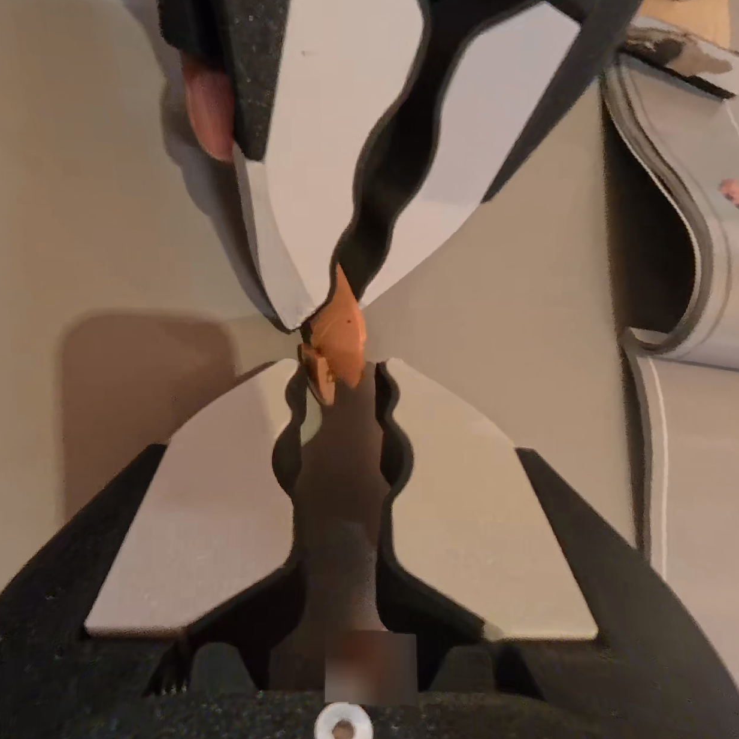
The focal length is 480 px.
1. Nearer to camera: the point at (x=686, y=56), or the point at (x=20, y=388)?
the point at (x=20, y=388)
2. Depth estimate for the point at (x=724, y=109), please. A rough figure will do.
9 inches
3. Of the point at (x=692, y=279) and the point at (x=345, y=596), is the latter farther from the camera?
no
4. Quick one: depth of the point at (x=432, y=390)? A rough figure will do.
4 inches
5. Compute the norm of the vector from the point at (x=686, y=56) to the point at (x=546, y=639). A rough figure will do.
10 inches
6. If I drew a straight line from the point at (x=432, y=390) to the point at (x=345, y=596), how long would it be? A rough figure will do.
3 inches
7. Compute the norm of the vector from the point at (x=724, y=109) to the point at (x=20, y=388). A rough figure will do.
12 inches
